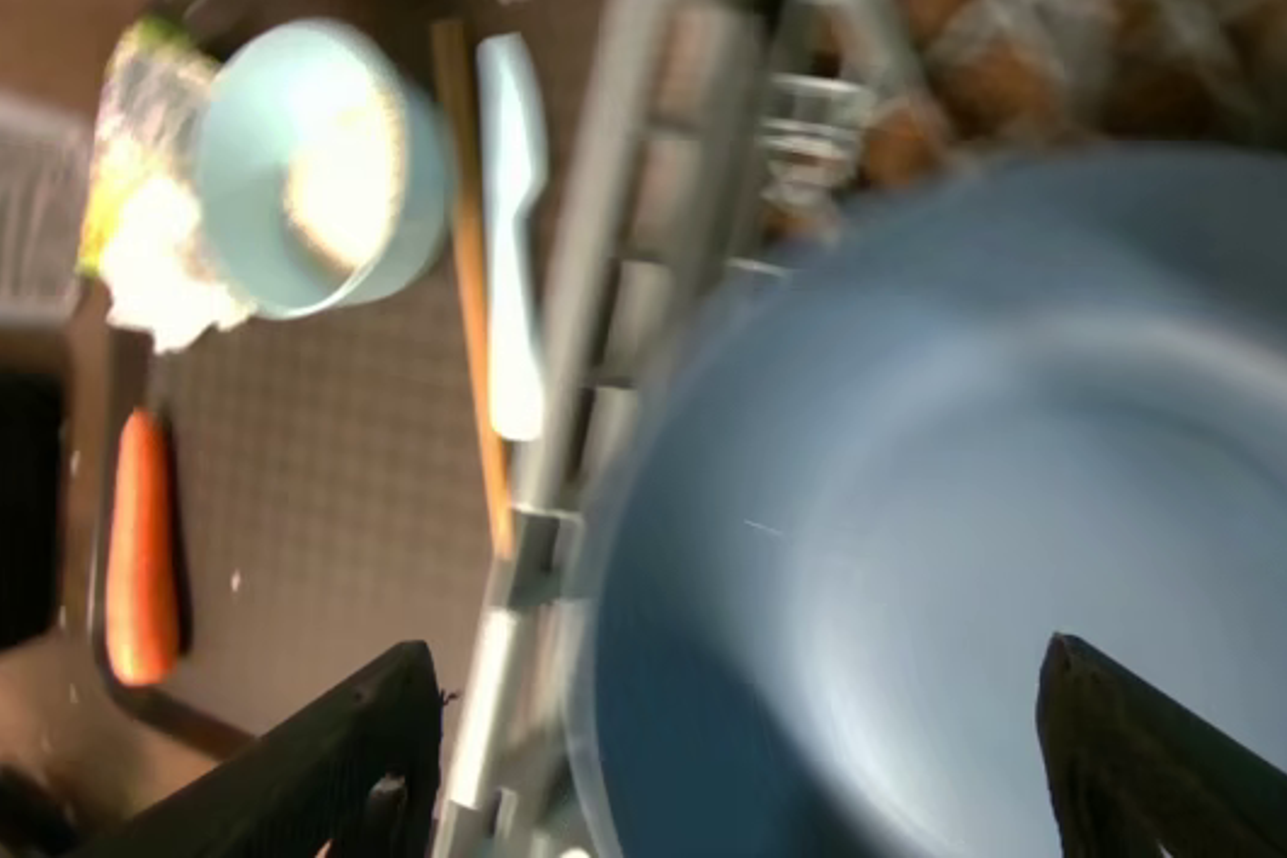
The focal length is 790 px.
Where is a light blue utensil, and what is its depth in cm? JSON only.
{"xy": [304, 73], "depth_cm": 33.5}
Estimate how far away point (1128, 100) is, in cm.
24.6
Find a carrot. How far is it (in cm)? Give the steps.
Pixel: (141, 592)
Edges: (143, 410), (143, 684)
Apparent size = 684 - 410 = 274 px
Real size ≈ 14.4 cm
Distance = focal length · real size / apparent size = 790 · 14.4 / 274 = 41.5 cm
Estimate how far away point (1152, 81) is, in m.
0.244
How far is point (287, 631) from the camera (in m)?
0.398
